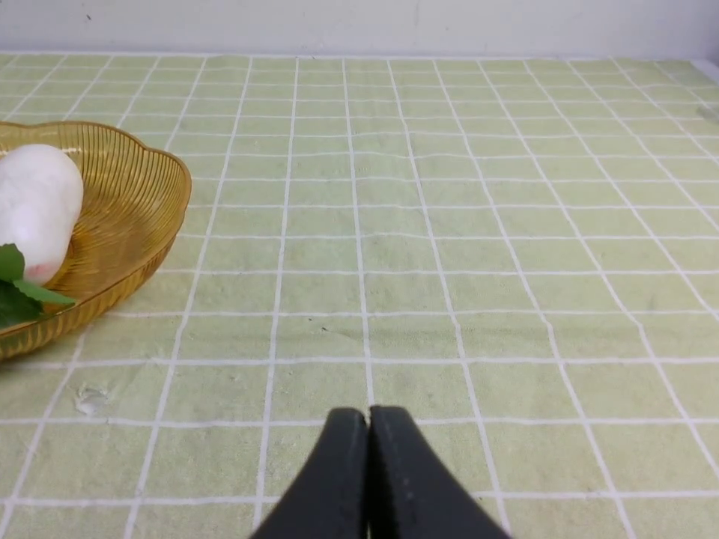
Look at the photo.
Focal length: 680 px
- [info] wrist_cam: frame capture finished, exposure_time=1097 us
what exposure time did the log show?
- the log showed an exposure time of 1097 us.
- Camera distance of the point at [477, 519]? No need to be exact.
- Its depth is about 0.08 metres.
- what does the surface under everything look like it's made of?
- it looks like small greenish tiles with pale grout lines between them.
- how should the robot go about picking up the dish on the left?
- grip it gently by the rim and keep it level so the things inside don't tip out.
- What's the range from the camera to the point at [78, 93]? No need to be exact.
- 0.64 metres.
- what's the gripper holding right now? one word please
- nothing
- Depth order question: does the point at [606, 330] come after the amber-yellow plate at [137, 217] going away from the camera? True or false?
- false
